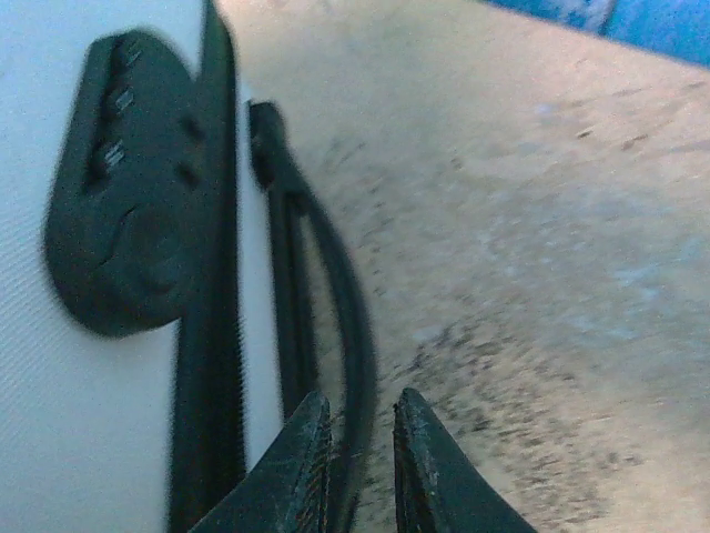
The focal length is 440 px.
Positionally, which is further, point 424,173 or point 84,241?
point 424,173

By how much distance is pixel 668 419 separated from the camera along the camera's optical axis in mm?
177

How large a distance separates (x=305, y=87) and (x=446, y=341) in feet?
0.70

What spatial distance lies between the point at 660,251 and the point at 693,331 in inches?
1.55

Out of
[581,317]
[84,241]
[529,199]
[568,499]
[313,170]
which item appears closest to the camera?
[84,241]

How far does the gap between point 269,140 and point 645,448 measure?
209 millimetres

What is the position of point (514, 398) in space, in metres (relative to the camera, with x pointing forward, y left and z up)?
(0.197, -0.072, -0.061)

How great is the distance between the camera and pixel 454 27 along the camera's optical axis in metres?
0.30

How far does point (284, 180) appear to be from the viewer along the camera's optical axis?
7.96 inches

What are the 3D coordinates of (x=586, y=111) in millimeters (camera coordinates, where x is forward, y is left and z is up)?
(246, -132, 87)

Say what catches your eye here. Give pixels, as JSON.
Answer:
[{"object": "black lock panel", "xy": [122, 189]}]

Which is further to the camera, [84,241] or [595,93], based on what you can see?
[595,93]

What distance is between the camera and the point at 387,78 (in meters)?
0.30

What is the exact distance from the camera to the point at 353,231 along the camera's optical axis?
257 millimetres

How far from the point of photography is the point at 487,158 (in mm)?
252

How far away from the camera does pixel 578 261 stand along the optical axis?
0.21 meters

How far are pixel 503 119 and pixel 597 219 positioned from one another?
0.08 m

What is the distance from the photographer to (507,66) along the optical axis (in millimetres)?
275
